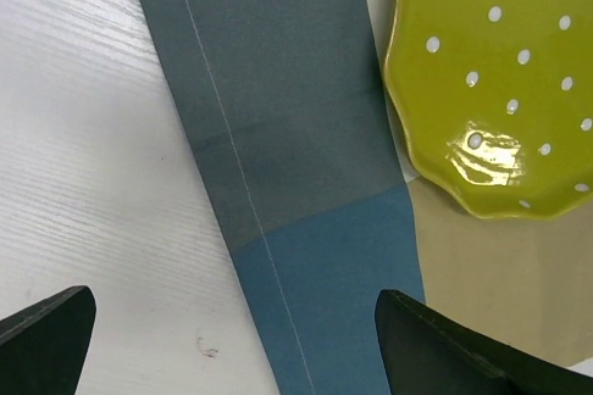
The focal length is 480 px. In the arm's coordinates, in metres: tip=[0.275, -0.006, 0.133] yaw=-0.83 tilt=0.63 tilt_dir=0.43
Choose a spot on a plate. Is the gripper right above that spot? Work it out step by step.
Plate: pixel (516, 65)
Going straight down, the gripper lands at: (195, 215)
Gap right in the image ≈ 0.176 m
Gap up in the image ≈ 0.080 m
Image right, in the arm's axes = (cos(yaw), sin(yaw)) = (cos(-0.83), sin(-0.83)) = (0.675, -0.738)
Image up, in the arm's axes = (-sin(yaw), cos(yaw)) = (0.738, 0.675)
Move = gap right × image right + gap up × image up = 0.176 × (0.675, -0.738) + 0.080 × (0.738, 0.675) = (0.178, -0.076) m
Target = tip + move = (0.275, -0.006) + (0.178, -0.076) = (0.453, -0.082) m
Length of the move = √(0.178² + (-0.076)²) = 0.194 m
Lined up (within 0.02 m)? 0.194 ≥ 0.02, so no
